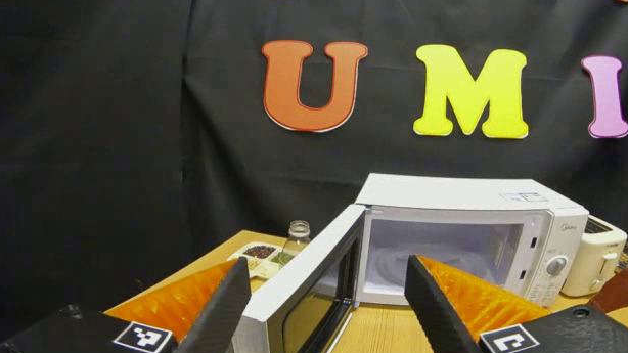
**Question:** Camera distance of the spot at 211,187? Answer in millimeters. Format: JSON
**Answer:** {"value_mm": 976}

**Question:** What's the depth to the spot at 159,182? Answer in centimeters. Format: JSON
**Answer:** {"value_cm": 88.0}

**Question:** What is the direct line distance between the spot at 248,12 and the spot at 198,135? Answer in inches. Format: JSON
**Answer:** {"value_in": 17.8}

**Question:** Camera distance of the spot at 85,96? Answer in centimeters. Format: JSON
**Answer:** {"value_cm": 65.5}

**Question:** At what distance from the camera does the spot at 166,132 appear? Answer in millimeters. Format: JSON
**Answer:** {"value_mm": 872}

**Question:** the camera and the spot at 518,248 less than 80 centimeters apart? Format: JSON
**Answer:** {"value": true}

